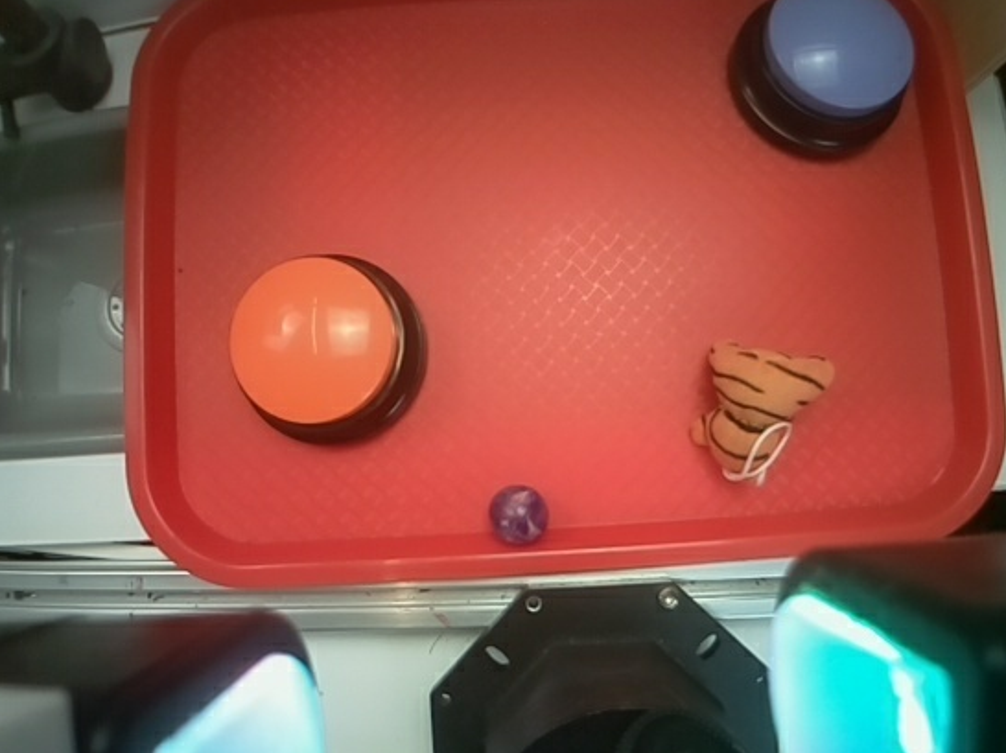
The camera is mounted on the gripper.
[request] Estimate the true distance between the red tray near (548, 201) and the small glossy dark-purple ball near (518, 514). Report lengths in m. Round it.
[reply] about 0.15m
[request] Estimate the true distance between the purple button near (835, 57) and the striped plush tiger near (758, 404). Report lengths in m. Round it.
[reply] about 0.16m
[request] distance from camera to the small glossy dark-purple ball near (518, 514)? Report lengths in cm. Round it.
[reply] about 26cm
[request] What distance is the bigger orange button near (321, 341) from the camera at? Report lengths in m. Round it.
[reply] about 0.24m
